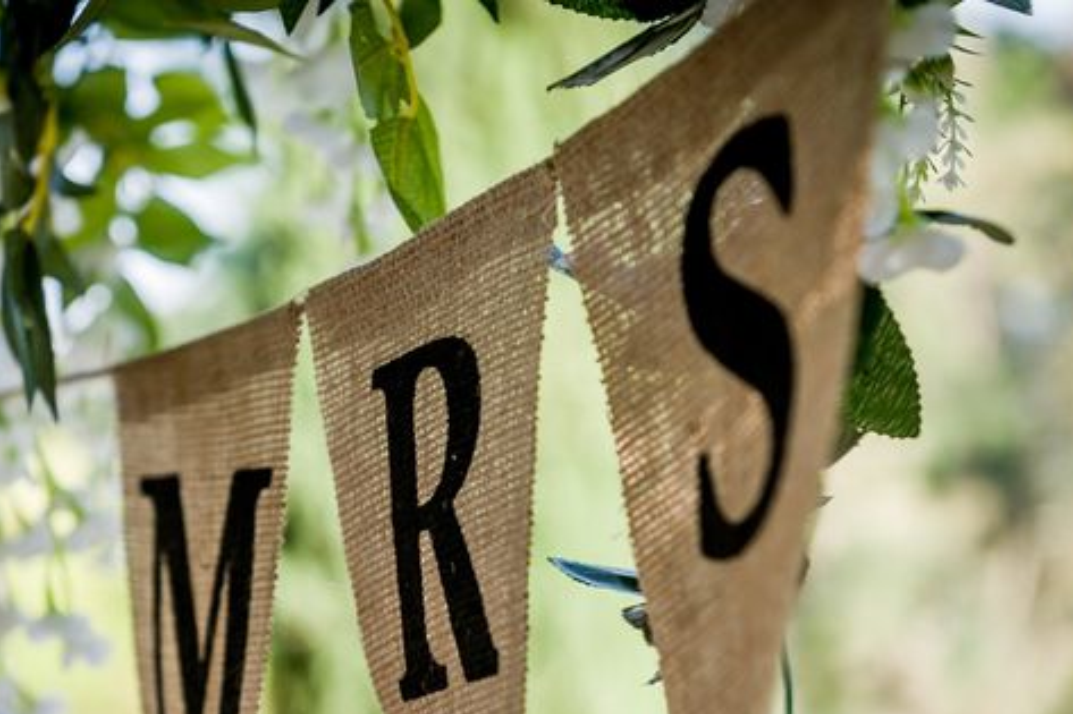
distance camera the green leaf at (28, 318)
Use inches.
26.1
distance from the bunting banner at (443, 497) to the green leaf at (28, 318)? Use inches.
5.9
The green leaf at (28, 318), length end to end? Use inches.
2.1
